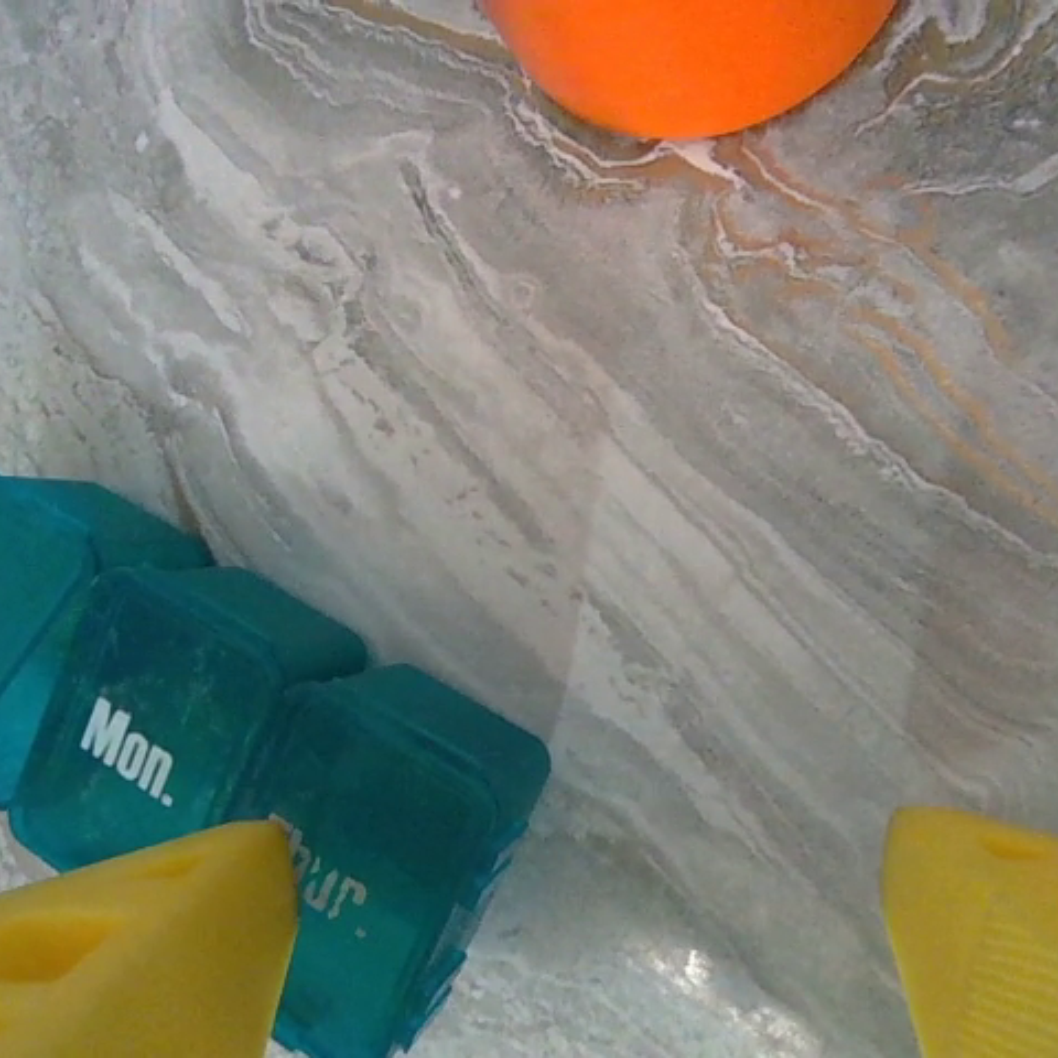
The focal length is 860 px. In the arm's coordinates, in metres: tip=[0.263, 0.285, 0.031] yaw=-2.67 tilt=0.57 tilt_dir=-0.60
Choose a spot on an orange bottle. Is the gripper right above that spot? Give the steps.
Orange bottle: at (646, 67)
Spot straight below the gripper: (623, 816)
Gap right in the picture ≈ 0.010 m
Gap up in the picture ≈ 0.082 m
Picture right, in the arm's axes = (cos(yaw), sin(yaw)) = (cos(-2.67), sin(-2.67)) = (-0.891, -0.454)
Picture up, in the arm's axes = (-sin(yaw), cos(yaw)) = (0.454, -0.891)
Move = gap right × picture right + gap up × picture up = 0.010 × (-0.891, -0.454) + 0.082 × (0.454, -0.891) = (0.028, -0.078) m
New position = tip + move = (0.263, 0.285) + (0.028, -0.078) = (0.291, 0.207) m
Length of the move = √(0.028² + (-0.078)²) = 0.083 m
Lined up (within 0.02 m)? 0.083 ≥ 0.02, so no
